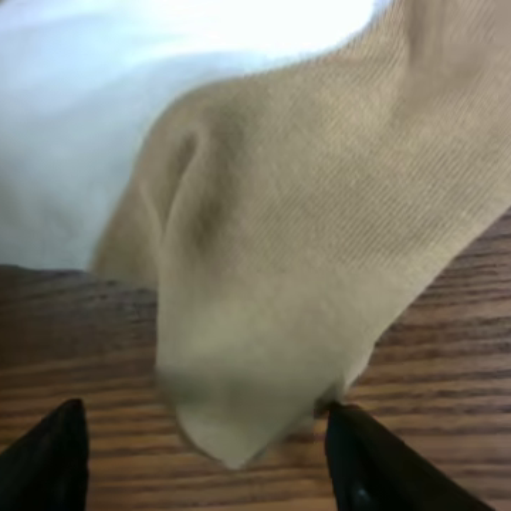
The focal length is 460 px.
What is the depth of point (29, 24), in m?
0.102
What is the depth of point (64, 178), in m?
0.111
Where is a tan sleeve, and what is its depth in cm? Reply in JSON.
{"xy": [331, 168], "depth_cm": 8.6}
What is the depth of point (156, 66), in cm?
9.5
